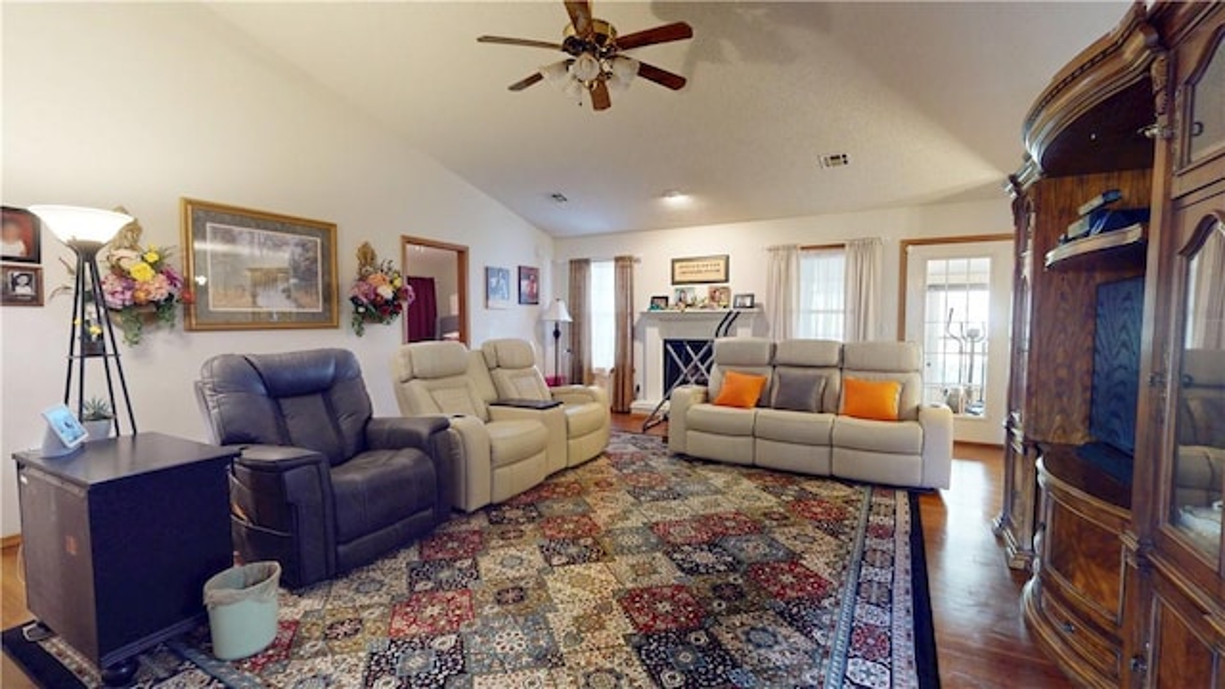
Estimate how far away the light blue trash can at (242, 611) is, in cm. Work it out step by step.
Edges: (241, 564), (241, 659)
Real span ≈ 33.2 cm
Apparent span = 659 − 564 = 95 px
Focal length ≈ 520 px
Distance from the camera = focal length × real span ÷ apparent span = 520 × 33.2 ÷ 95 = 181.7 cm
